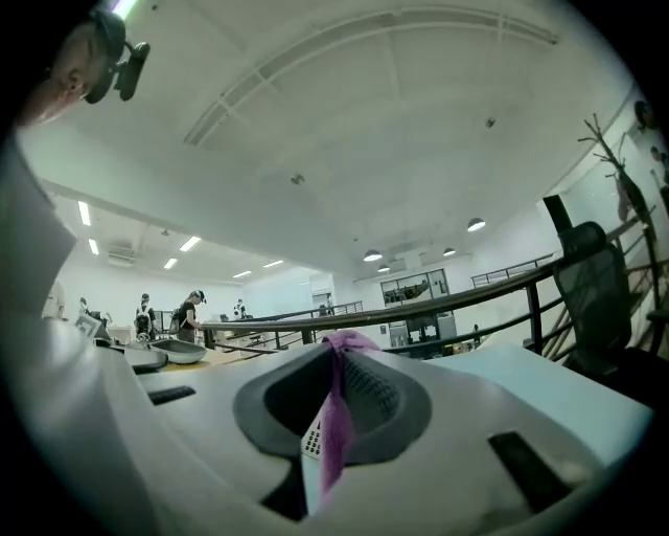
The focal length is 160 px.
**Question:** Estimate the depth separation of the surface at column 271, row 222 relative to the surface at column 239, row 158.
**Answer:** Looks like 2.5 feet.

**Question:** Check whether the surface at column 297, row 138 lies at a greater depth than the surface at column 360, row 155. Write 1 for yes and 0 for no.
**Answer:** 0

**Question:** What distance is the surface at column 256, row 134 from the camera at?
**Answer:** The depth is 6.2 feet.

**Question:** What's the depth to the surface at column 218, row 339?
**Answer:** Maybe 5.1 feet.

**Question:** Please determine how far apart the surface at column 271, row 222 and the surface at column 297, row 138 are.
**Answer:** ~5.3 feet

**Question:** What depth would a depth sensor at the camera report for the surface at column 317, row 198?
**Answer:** It's 11.3 feet away.

